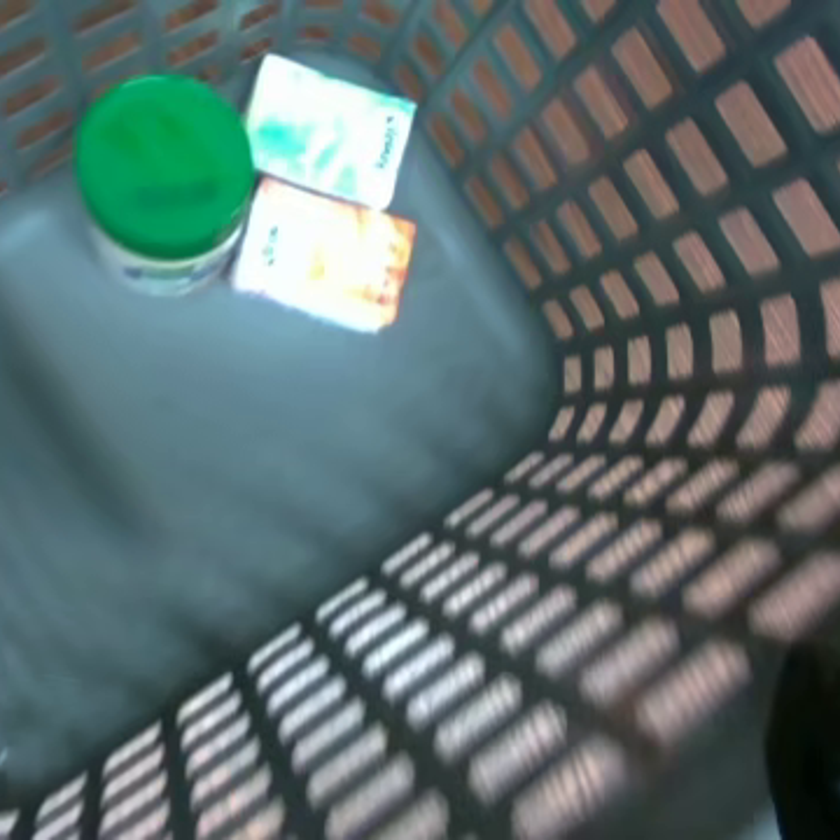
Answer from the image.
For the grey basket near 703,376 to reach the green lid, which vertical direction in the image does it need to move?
Up
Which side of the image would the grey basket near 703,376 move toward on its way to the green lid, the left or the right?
Left
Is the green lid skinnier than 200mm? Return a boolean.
True
